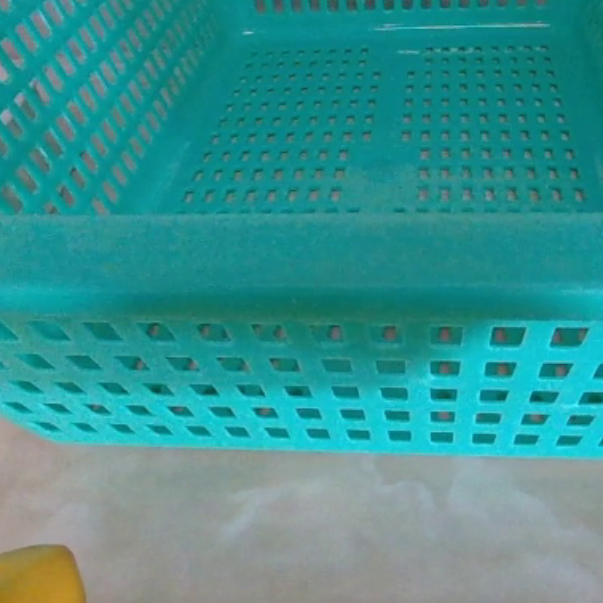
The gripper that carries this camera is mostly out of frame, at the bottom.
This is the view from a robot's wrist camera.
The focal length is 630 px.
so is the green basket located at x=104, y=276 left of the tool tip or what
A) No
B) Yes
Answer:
B
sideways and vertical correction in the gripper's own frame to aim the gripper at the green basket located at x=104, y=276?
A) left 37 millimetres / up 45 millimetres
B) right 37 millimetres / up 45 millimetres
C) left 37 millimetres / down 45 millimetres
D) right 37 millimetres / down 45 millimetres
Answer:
A
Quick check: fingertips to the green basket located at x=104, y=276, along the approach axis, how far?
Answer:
8 millimetres.
